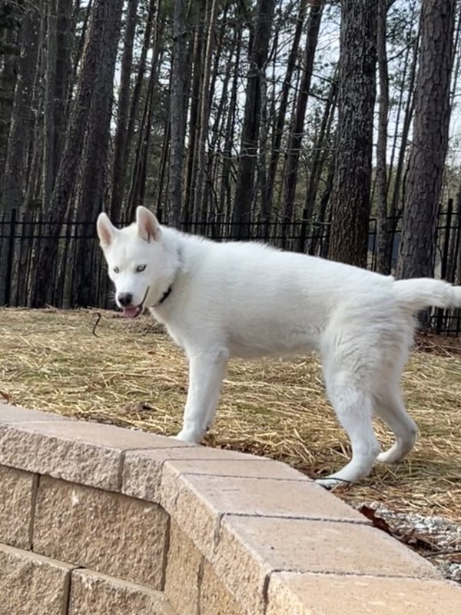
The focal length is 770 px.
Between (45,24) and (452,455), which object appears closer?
(452,455)

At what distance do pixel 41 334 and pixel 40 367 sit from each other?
2088mm

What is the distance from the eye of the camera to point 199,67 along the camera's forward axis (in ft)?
75.4

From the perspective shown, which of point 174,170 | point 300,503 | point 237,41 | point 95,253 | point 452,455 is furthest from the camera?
point 237,41

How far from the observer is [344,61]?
27.2ft

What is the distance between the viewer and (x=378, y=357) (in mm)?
3146

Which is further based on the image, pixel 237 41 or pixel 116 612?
pixel 237 41

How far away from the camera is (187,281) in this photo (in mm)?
3512

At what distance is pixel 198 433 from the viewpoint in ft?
10.8

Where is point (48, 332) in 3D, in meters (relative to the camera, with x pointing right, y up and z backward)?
(-1.74, -0.24, -7.38)

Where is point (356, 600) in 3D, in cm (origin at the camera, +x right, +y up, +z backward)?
(21, -48, -128)

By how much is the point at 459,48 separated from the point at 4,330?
21309 mm

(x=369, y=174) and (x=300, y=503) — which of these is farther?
(x=369, y=174)

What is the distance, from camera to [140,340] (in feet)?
23.1

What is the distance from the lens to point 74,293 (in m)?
13.1

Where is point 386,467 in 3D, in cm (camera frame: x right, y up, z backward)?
(68, -69, -334)

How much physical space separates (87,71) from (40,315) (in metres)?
5.18

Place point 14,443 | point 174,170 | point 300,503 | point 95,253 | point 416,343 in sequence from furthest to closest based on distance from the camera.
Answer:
point 95,253 > point 174,170 > point 416,343 > point 14,443 > point 300,503

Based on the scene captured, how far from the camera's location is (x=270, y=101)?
2512cm

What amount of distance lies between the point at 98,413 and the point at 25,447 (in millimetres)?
1399

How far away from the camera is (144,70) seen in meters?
24.3

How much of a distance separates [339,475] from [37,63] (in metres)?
21.0

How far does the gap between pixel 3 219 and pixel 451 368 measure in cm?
1142
